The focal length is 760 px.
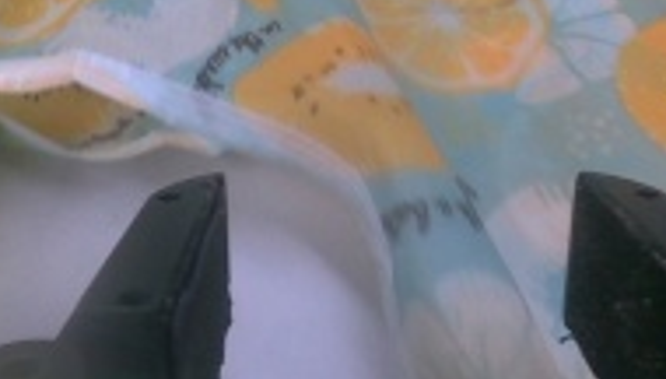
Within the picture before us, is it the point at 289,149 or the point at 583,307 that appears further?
the point at 289,149

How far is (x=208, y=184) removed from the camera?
10.2 centimetres

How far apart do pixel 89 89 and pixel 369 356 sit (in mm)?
78

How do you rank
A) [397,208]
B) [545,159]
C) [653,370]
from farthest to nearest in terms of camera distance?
[545,159]
[397,208]
[653,370]

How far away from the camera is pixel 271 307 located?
148 millimetres

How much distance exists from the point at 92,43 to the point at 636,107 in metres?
0.114

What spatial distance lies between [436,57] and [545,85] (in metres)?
0.026

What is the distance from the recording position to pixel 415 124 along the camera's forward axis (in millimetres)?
142

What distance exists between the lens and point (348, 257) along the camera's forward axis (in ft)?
0.488

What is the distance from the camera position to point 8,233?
16.5 centimetres

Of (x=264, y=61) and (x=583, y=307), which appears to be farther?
(x=264, y=61)

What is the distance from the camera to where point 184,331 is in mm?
76

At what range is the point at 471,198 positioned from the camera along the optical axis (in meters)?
0.156

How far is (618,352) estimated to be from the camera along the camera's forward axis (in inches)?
3.44

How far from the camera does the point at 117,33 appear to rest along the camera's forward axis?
0.505 ft

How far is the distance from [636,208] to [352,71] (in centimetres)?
6.9

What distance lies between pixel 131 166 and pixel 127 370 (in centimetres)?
10.5

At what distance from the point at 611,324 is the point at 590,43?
0.101m

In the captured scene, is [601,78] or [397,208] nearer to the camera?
[397,208]

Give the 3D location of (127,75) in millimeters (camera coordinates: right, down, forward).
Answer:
(-40, -22, 148)

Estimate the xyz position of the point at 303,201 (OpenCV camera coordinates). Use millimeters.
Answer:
(-6, 3, 154)

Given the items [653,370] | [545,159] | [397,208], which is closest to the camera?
[653,370]

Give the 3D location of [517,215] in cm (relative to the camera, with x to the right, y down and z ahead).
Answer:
(3.7, 0.5, 15.1)
